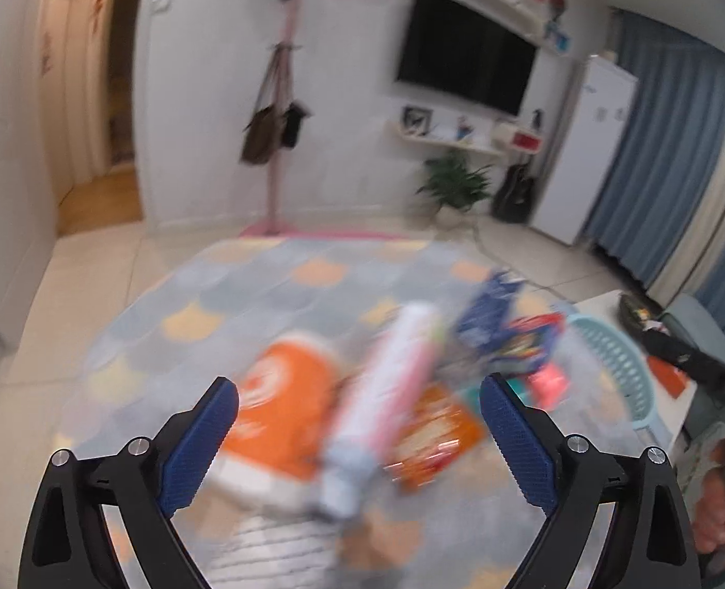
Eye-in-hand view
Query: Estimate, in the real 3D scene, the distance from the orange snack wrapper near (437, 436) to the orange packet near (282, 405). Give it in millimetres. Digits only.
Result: 117
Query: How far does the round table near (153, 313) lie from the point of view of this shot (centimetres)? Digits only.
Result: 25.7
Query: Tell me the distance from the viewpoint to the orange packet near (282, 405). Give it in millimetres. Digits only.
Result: 171
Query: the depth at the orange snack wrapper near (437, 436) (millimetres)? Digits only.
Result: 214
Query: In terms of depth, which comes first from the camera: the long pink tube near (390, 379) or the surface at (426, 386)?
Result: long pink tube near (390, 379)
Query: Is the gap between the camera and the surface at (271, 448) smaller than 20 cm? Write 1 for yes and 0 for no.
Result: 1
